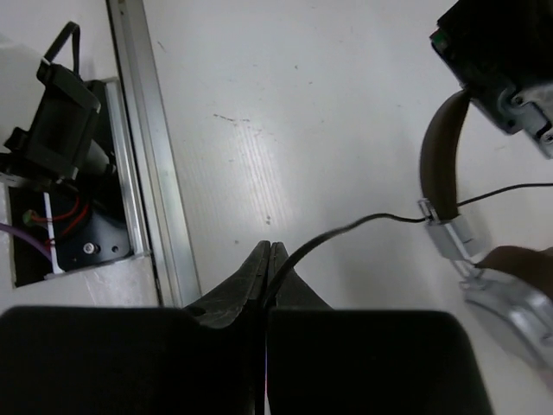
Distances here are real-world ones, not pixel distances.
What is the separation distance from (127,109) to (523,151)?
18.49 inches

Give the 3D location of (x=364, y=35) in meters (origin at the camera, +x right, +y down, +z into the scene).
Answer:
(0.101, -0.212, 0.423)

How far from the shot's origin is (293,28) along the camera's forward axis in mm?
416

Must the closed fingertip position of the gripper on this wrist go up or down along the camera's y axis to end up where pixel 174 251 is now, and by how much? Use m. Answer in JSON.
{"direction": "down", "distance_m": 0.028}

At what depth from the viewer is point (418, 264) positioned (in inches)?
14.38

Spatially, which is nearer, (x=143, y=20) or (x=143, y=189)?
(x=143, y=189)

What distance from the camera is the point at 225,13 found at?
1.352 feet

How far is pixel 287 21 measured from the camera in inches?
16.44

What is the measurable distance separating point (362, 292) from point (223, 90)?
0.893ft

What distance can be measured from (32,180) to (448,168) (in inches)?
10.61

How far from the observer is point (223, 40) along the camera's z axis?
1.324 feet

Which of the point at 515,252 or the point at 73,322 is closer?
the point at 73,322

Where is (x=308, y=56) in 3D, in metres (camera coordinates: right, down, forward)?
(0.030, -0.180, 0.409)

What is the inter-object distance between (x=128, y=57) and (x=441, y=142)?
1.199 feet

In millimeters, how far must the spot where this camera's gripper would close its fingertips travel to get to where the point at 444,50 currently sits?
121

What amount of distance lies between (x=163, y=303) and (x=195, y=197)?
111 mm

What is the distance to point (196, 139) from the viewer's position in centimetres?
37.4

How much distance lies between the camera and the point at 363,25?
0.427 meters

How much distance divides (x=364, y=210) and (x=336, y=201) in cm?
3.2

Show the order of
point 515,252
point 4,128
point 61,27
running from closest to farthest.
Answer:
point 4,128
point 515,252
point 61,27

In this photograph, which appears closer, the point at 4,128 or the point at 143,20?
the point at 4,128

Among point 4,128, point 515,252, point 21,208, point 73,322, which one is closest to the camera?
point 73,322

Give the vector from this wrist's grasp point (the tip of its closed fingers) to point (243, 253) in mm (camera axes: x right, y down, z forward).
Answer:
(-36, 31, 202)

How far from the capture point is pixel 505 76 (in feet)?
0.476

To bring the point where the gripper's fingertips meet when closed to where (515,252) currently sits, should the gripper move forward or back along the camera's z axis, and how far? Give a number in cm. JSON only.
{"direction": "forward", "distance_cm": 6.5}

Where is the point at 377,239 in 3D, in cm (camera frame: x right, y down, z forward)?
(10.1, 3.8, 36.7)

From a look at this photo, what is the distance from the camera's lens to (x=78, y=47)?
0.363 metres
